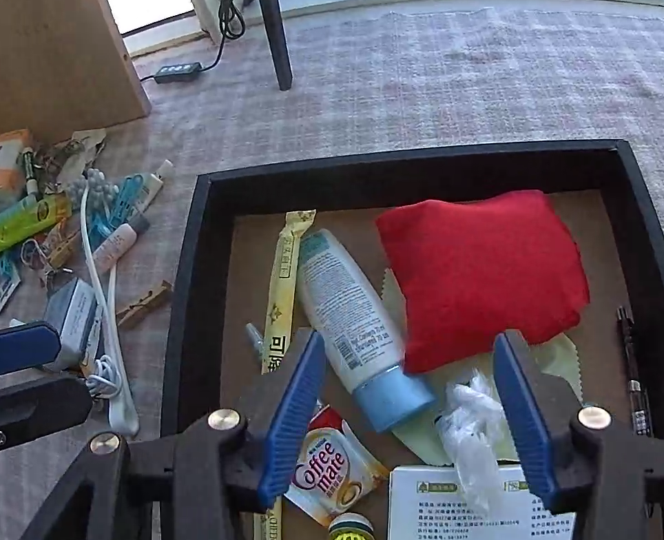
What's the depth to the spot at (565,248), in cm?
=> 22.7 cm
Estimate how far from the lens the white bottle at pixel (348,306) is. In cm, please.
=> 25.3 cm
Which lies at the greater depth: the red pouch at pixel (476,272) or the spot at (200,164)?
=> The spot at (200,164)
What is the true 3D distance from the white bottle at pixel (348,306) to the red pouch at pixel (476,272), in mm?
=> 77 mm
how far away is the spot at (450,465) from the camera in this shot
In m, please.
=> 0.198 m
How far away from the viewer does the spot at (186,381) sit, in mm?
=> 246 mm
